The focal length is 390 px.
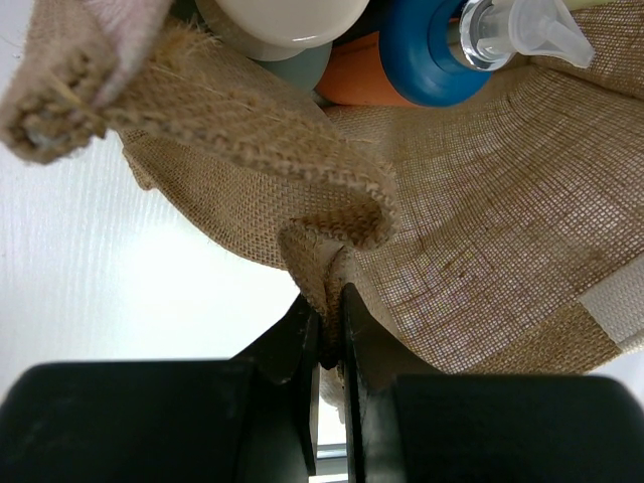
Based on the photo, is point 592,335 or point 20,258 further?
point 20,258

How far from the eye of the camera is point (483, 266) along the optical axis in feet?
0.747

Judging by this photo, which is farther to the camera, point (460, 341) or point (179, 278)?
point (179, 278)

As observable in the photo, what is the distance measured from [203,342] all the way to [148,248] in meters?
0.092

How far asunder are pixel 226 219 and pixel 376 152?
0.527 ft

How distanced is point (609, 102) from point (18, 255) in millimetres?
381

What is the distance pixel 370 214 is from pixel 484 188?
17.1 cm

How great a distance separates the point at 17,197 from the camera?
0.820ft

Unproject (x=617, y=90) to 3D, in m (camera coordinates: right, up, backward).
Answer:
(0.164, 0.086, -0.219)

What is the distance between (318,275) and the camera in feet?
0.416

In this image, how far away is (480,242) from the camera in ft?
0.771

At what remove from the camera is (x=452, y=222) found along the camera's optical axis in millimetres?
257

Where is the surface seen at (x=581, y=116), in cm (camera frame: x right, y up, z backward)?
(15.1, 7.5, -23.1)

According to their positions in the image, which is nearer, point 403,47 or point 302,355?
point 302,355

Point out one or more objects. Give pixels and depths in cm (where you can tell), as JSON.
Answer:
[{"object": "white cap", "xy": [286, 14], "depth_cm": 9.8}, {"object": "grey cap", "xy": [297, 69]}, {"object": "canvas bag", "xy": [484, 231], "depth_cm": 23.7}]

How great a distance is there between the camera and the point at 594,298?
0.185 metres

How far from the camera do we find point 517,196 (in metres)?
0.235

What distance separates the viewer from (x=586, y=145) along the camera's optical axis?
22.1 cm
